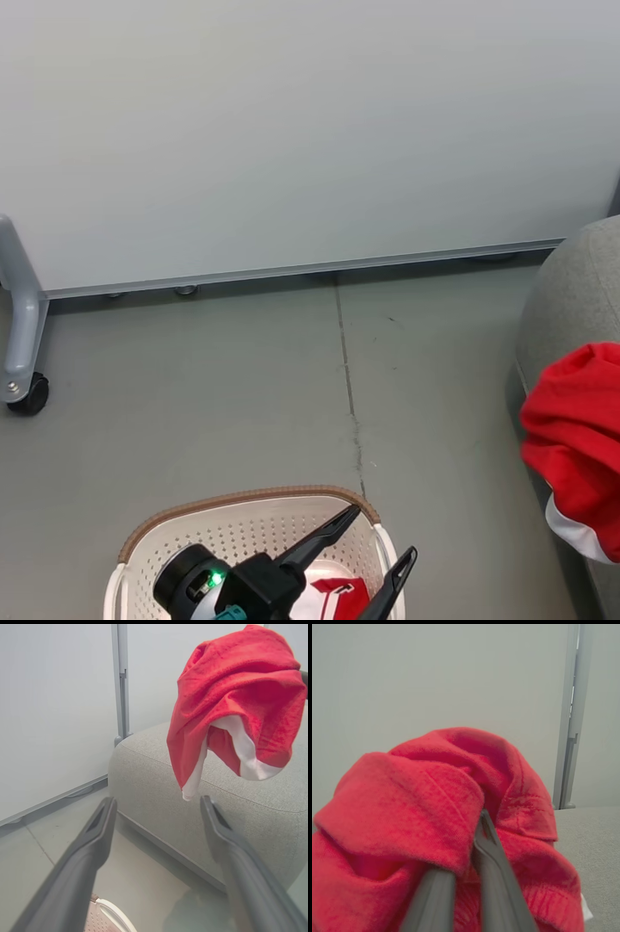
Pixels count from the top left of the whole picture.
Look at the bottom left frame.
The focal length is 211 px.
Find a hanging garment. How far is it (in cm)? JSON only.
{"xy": [239, 688], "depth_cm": 16.1}
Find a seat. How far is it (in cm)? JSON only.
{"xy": [273, 791], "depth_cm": 39.5}
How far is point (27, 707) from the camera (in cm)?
61.5
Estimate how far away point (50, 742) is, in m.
0.71
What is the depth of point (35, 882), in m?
0.57
